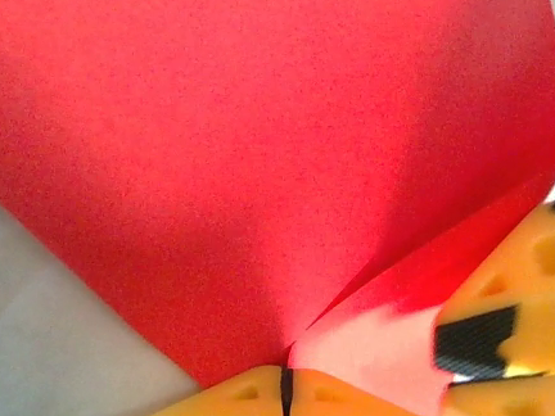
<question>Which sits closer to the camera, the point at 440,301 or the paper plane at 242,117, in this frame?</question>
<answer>Pretty sure it's the paper plane at 242,117.</answer>
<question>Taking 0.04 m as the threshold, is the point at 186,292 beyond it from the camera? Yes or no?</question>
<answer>Yes</answer>
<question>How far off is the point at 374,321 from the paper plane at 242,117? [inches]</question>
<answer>Estimated: 2.3 in.</answer>
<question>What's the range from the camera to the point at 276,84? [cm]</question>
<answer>That's 6.9 cm.</answer>
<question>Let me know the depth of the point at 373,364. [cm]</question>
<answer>About 11.4 cm.</answer>
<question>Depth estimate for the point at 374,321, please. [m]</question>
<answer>0.107 m from the camera.</answer>
